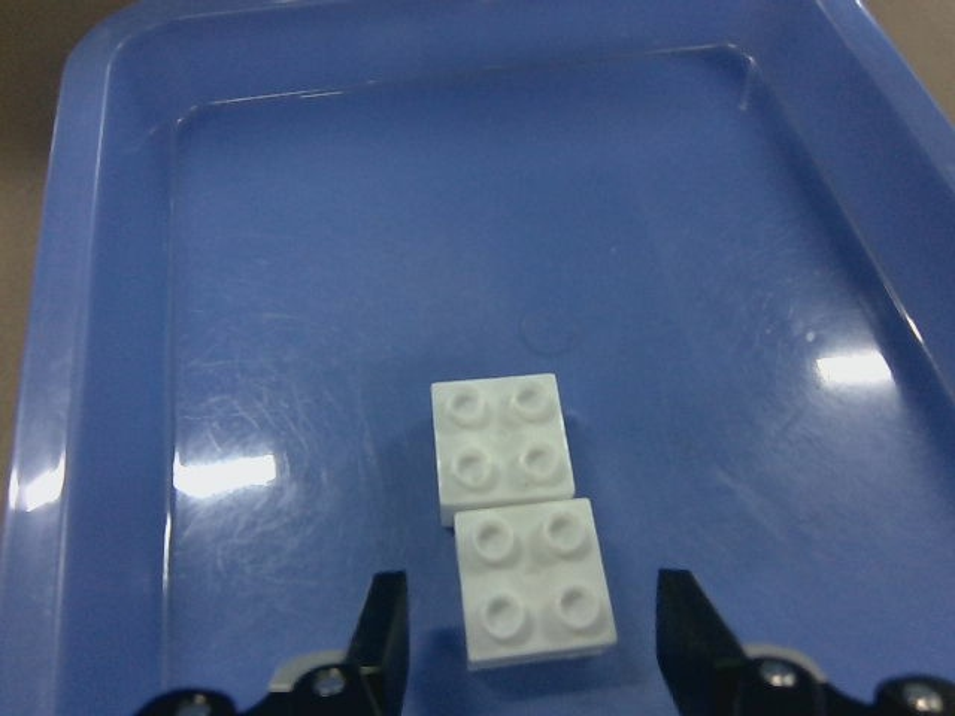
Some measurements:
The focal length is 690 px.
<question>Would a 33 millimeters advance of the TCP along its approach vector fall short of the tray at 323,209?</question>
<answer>yes</answer>
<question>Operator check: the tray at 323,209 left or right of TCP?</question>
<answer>That's left.</answer>
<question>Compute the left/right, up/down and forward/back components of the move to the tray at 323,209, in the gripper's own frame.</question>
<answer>The gripper should go 6.4 centimeters to the left, 9.8 centimeters up and 8.0 centimeters forward.</answer>
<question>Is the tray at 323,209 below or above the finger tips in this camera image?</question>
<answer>The tray at 323,209 appears above the finger tips in the camera image.</answer>
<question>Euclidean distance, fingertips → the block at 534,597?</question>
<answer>The gap is 0.8 centimeters.</answer>
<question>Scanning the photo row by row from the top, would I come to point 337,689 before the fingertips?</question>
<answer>No.</answer>
